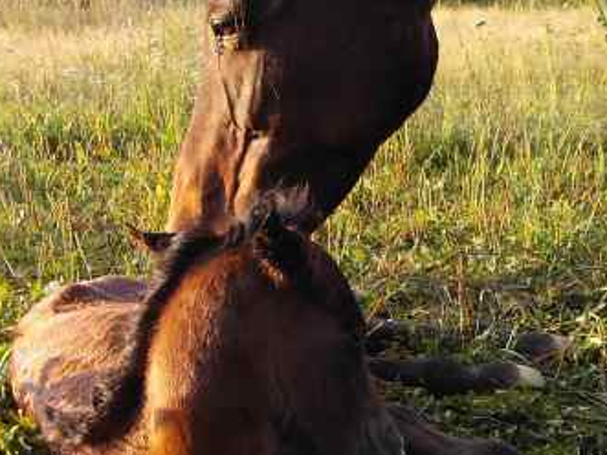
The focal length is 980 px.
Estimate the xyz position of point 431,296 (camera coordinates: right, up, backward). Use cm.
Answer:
(47, -25, -360)

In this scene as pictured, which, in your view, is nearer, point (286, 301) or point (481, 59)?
point (286, 301)

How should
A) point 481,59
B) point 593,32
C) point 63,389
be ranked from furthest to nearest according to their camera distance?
point 593,32 > point 481,59 > point 63,389

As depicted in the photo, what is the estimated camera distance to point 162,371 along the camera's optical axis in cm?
190

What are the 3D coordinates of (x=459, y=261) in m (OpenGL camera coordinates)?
(0.57, -0.12, -3.58)

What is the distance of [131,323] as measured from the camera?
209 cm

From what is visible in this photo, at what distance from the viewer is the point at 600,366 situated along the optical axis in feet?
9.69

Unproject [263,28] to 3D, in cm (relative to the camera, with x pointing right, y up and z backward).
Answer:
(-11, 53, -263)

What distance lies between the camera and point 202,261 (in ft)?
6.46

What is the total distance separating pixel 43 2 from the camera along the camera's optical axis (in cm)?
1264

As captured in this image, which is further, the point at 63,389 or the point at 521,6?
the point at 521,6

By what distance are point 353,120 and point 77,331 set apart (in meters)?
0.94

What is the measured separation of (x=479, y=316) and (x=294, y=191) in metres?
1.46

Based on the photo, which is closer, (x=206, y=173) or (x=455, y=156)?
(x=206, y=173)

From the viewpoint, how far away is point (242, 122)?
2672 mm

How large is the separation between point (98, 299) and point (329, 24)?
100cm

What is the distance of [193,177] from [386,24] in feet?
2.24

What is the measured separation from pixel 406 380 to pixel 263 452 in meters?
1.12

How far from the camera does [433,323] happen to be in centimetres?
331

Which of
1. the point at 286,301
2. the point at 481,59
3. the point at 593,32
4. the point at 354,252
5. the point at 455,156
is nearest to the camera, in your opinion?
the point at 286,301

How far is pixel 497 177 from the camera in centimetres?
509

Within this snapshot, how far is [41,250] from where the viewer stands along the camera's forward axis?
3.93m

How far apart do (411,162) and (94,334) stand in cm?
335
